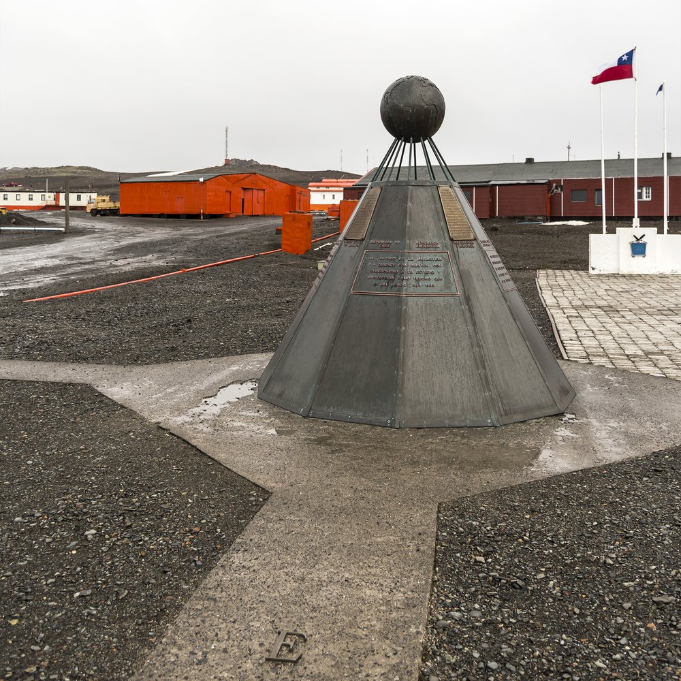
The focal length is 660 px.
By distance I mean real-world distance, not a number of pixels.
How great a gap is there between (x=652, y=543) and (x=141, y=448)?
3.77 m

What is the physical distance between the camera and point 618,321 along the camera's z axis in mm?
11602

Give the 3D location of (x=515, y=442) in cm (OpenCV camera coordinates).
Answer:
(143, 83, 536)

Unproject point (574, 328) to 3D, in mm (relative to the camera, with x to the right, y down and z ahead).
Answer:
(3880, -198, 10867)

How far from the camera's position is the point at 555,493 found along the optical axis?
14.6 feet

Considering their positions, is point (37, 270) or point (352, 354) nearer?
point (352, 354)

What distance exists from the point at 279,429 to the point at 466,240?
249 cm

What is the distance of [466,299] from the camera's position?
5.92 meters

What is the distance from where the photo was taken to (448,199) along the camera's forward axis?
6289mm

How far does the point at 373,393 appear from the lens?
5.71 meters

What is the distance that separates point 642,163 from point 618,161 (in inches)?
65.3

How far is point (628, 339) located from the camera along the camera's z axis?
9953 mm

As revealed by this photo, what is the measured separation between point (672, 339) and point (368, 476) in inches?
282

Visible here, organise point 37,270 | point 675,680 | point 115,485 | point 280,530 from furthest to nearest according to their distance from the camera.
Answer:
point 37,270
point 115,485
point 280,530
point 675,680

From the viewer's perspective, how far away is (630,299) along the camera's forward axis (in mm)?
14492

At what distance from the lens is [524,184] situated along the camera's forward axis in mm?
43969

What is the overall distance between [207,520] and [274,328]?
22.2ft

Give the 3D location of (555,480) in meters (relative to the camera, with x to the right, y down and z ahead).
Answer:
(1.53, 1.00, 4.66)

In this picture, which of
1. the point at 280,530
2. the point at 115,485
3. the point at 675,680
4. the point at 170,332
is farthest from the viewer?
the point at 170,332

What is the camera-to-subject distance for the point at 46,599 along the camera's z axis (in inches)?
127

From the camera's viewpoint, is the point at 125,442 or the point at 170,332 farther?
the point at 170,332

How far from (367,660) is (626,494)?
2.49 m

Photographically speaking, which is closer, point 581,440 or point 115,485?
point 115,485
